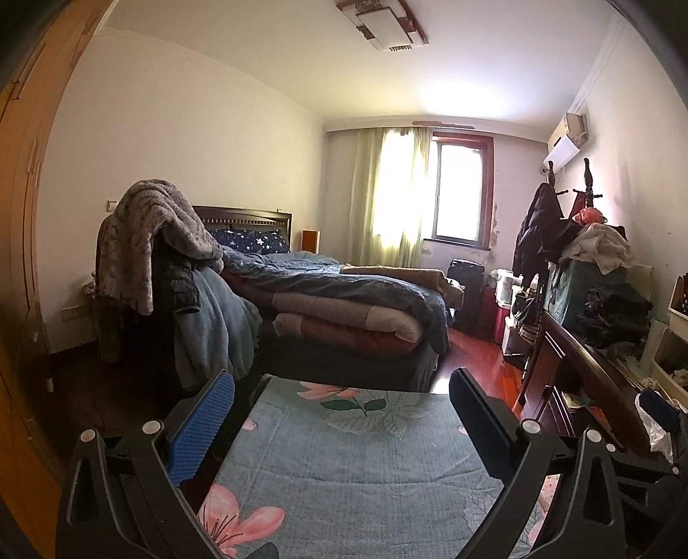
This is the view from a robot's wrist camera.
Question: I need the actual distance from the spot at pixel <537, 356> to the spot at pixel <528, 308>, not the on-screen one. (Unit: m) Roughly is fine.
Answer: 0.5 meters

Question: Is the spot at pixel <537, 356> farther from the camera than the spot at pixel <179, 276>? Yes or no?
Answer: Yes

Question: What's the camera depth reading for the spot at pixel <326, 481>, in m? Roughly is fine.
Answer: 0.4 meters

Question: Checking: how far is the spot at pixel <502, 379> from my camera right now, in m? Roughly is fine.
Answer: 1.7 meters

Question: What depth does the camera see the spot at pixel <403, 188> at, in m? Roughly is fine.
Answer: 3.2 meters

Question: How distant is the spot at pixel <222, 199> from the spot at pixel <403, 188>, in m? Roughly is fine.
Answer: 2.2 meters

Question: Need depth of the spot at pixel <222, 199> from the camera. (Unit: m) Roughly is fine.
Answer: 2.3 meters

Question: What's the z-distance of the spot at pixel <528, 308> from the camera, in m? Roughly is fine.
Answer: 1.6 meters

